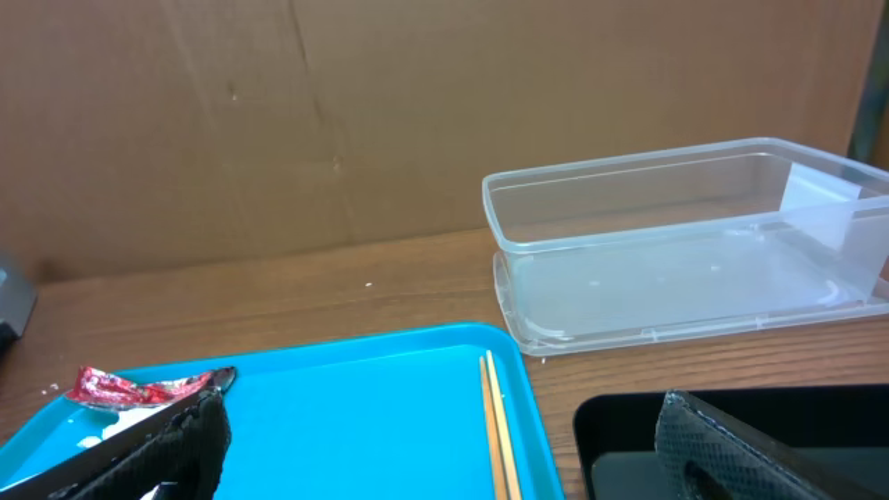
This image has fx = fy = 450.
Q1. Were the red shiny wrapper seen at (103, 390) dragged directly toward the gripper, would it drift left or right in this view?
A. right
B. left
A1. A. right

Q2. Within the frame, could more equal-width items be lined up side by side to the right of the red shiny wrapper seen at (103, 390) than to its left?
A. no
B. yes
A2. B. yes

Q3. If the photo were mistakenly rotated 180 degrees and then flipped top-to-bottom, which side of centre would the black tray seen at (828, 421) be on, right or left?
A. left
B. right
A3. A. left

